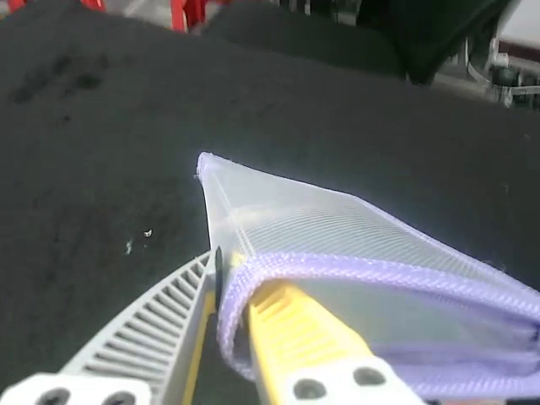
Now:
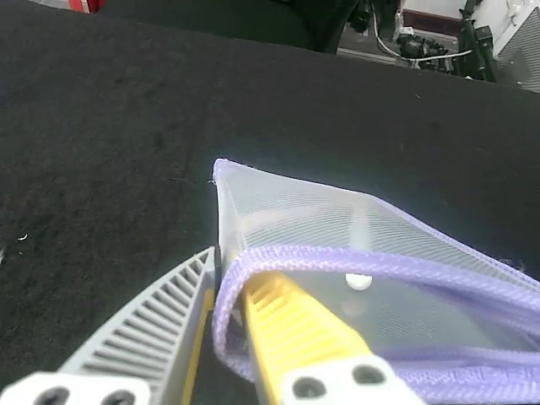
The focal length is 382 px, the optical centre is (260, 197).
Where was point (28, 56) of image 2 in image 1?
[156, 72]
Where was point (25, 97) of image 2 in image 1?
[153, 109]
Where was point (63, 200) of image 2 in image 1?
[181, 203]
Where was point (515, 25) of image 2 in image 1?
out of view
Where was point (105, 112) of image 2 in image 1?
[219, 127]
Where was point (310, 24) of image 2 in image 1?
[400, 48]
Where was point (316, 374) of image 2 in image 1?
on the gripper
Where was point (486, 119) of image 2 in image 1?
out of view
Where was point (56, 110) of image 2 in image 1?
[179, 123]
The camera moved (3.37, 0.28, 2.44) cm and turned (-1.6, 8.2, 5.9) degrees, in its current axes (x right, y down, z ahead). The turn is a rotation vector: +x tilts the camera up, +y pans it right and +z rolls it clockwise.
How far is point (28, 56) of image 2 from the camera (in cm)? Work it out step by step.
In image 1: (156, 72)
Lens distortion: small
With the camera's turn undone = (156, 72) rotated by (1.6, -8.2, -5.9) degrees = (79, 68)
Parallax in x = 79 - 28 = 51 px
Pixels from centre = 79 - 260 = -181 px
Depth = (focal length * move right - pixels from centre * move ahead) / parallax = (382 * 3.37 - (-181) * 2.44) / 51 = (1287.34 - (-441.64)) / 51 = 1728.98 / 51 = 33.9 cm
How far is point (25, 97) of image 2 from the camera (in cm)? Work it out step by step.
In image 1: (153, 109)
Lens distortion: small
With the camera's turn undone = (153, 109) rotated by (1.6, -8.2, -5.9) degrees = (80, 108)
Parallax in x = 80 - 25 = 55 px
Pixels from centre = 80 - 260 = -180 px
Depth = (focal length * move right - pixels from centre * move ahead) / parallax = (382 * 3.37 - (-180) * 2.44) / 55 = (1287.34 - (-439.2)) / 55 = 1726.54 / 55 = 31.4 cm
